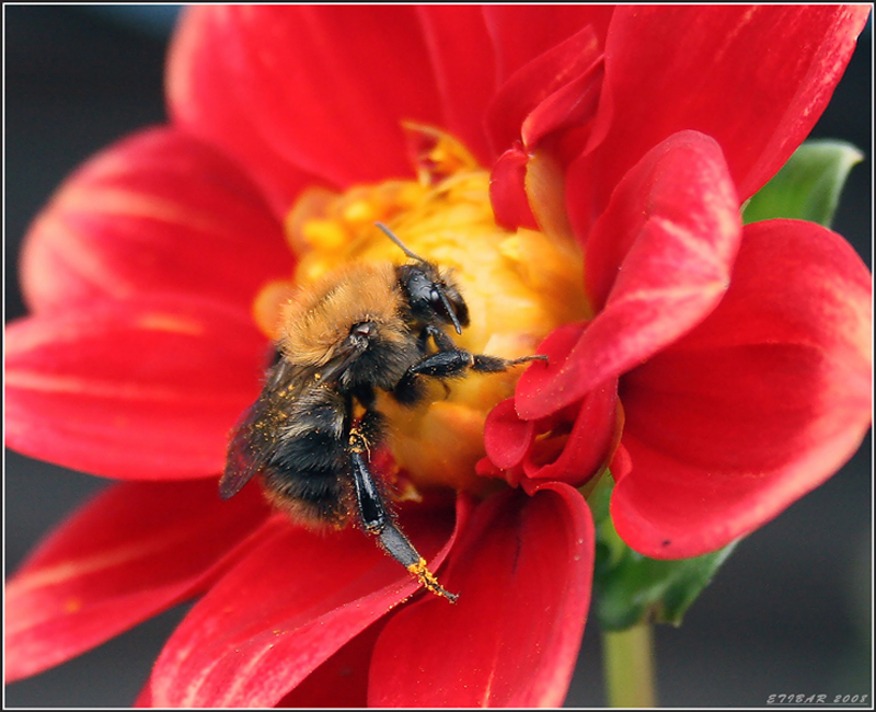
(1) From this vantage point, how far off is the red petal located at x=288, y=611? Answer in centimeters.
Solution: approximately 6.8 cm
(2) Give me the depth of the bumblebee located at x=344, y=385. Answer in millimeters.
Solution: approximately 70 mm
